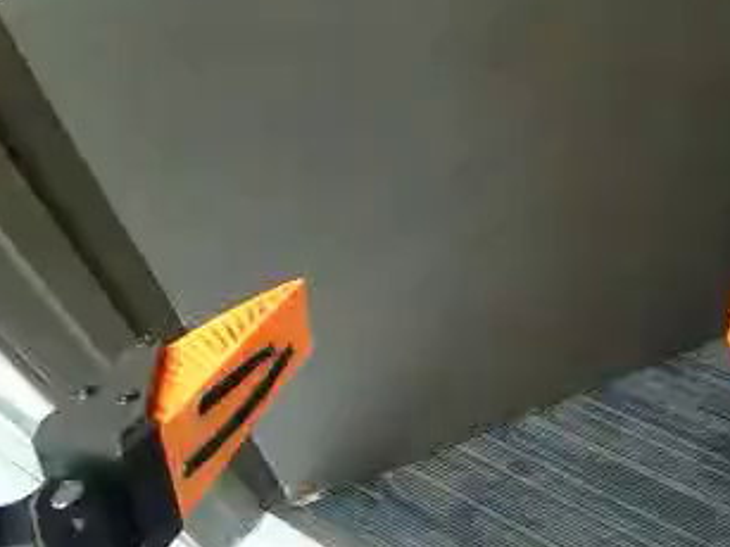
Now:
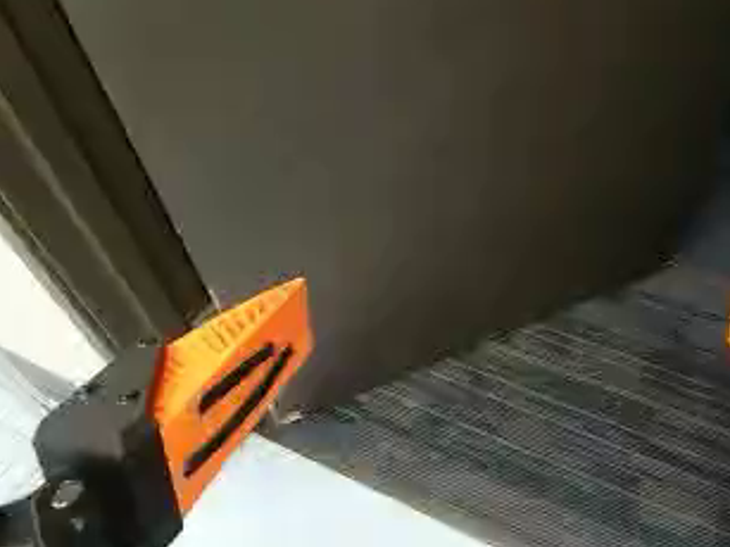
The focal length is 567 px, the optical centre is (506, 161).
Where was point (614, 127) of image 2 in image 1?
[688, 196]
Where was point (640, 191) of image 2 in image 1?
[709, 260]
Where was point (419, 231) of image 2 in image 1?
[460, 312]
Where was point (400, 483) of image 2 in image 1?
out of view
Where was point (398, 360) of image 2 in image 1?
[429, 437]
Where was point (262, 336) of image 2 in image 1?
on the gripper
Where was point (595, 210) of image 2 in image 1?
[657, 282]
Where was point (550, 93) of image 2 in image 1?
[620, 164]
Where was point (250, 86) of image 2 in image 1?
[272, 169]
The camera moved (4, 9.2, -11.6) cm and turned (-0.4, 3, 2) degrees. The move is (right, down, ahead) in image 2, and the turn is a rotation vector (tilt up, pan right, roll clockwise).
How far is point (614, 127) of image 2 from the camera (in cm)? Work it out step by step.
Match in image 1: (688, 196)
Lens distortion: small
With the camera's turn undone = (688, 196) rotated by (0.4, -3, -2) degrees = (657, 186)
Parallax in y = 186 − 127 = 59 px
Pixels from centre = 186 − 161 = 25 px
Depth = (focal length × move down − pixels from centre × move ahead) / parallax = (567 × 9.2 − 25 × (-11.6)) / 59 = (5216.4 − (-290)) / 59 = 5506.4 / 59 = 93.3 cm
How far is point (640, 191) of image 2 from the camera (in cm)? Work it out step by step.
Match in image 1: (709, 260)
Lens distortion: small
With the camera's turn undone = (709, 260) rotated by (0.4, -3, -2) degrees = (679, 248)
Parallax in y = 248 − 191 = 57 px
Pixels from centre = 248 − 161 = 87 px
Depth = (focal length × move down − pixels from centre × move ahead) / parallax = (567 × 9.2 − 87 × (-11.6)) / 57 = (5216.4 − (-1009.2)) / 57 = 6225.6 / 57 = 109.2 cm
